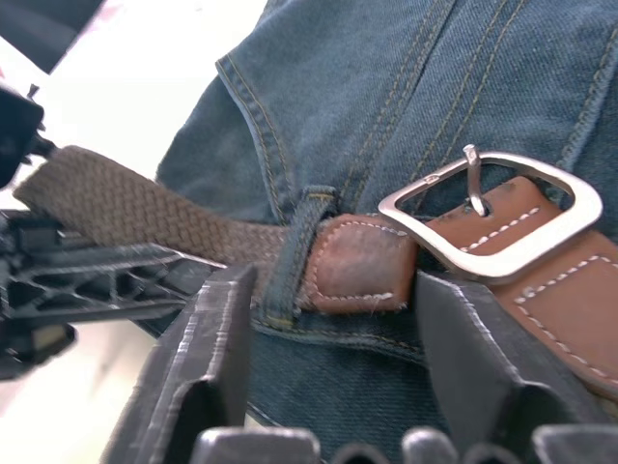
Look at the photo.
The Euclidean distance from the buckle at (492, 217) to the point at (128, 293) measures 0.120 metres.
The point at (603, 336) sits 0.075 metres from the camera.
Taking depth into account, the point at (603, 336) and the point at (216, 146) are 0.169 metres apart.
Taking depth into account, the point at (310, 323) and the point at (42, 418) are 0.169 metres apart.
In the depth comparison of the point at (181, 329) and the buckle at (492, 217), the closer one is the point at (181, 329).
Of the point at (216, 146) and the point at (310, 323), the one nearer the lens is the point at (310, 323).
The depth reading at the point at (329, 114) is 0.164 metres.
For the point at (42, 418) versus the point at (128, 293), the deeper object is the point at (42, 418).
